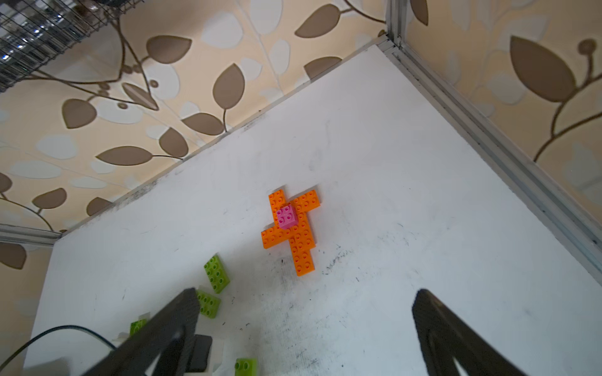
The 3D distance between the point at (62, 284) and the point at (123, 294) comes to 270 millimetres.
The distance of the point at (526, 316) from the point at (126, 36) is about 736 millimetres.
The depth of the point at (123, 294) is 504 millimetres.
Comparing the point at (526, 316) with the point at (62, 284), the object at greater depth is the point at (62, 284).
The point at (469, 99) appears at a camera distance of 369 millimetres.
The distance between the camera and the point at (126, 36) comes out to 382 millimetres.
